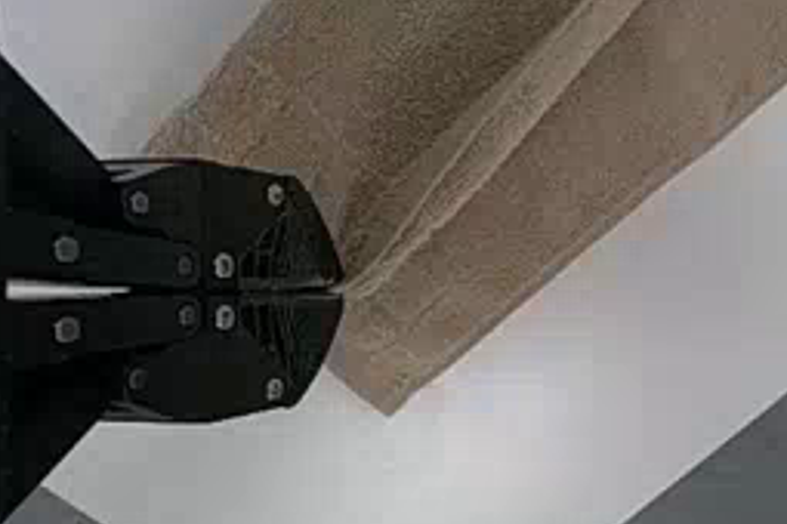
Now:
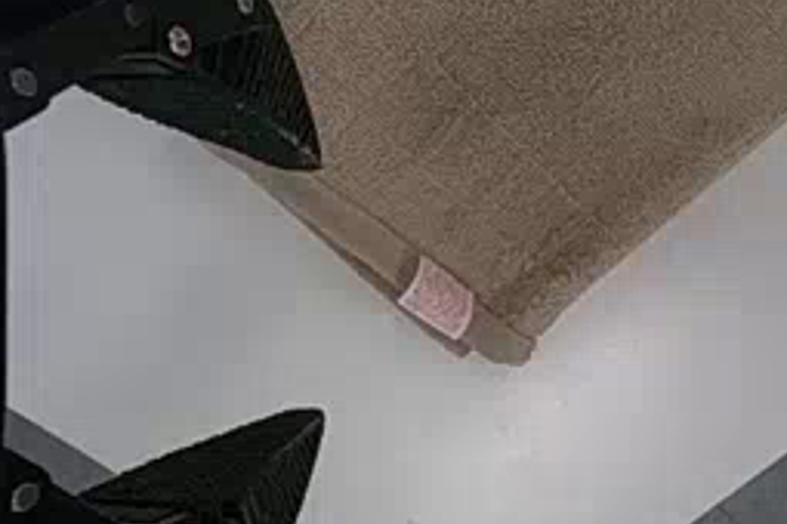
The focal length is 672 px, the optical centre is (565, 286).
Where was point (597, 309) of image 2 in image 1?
[511, 365]
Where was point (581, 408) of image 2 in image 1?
[496, 448]
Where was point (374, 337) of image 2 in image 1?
[322, 388]
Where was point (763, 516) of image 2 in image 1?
out of view
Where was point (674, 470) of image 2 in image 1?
[573, 501]
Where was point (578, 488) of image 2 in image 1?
[491, 518]
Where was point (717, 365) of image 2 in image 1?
[609, 411]
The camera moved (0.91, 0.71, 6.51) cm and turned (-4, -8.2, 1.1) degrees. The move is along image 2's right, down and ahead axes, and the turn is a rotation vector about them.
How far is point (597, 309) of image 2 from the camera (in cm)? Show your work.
Same point in image 1: (511, 365)
Lens distortion: small
Corrected for the turn = (511, 365) rotated by (4, 8.2, -1.1) degrees = (608, 318)
Disparity in x = 608 - 597 = 11 px
Pixels from centre = 608 - 565 = 43 px
Depth = (focal length * move right - pixels from centre * move ahead) / disparity = (672 * 0.91 - 43 * 6.51) / 11 = (611.52 - 279.93) / 11 = 331.59 / 11 = 30.1 cm
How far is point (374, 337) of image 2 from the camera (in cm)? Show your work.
Same point in image 1: (322, 388)
Lens distortion: small
Corrected for the turn = (322, 388) rotated by (4, 8.2, -1.1) degrees = (429, 341)
Disparity in x = 429 - 374 = 55 px
Pixels from centre = 429 - 565 = -136 px
Depth = (focal length * move right - pixels from centre * move ahead) / disparity = (672 * 0.91 - (-136) * 6.51) / 55 = (611.52 - (-885.36)) / 55 = 1496.88 / 55 = 27.2 cm
